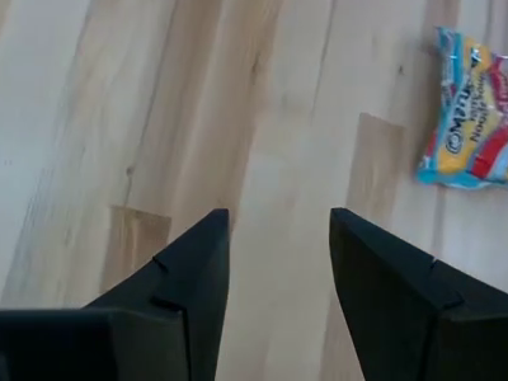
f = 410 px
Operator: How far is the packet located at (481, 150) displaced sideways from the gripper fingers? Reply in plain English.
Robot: The lateral move that lines the hand up with the packet located at (481, 150) is 19.1 cm to the right.
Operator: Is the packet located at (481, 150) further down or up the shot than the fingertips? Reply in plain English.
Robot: In the shot, the packet located at (481, 150) appears further up.
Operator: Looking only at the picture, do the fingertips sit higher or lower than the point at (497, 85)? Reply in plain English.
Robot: In the picture, the fingertips appear lower than the point at (497, 85).
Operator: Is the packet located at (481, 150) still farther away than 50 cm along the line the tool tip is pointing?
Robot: no
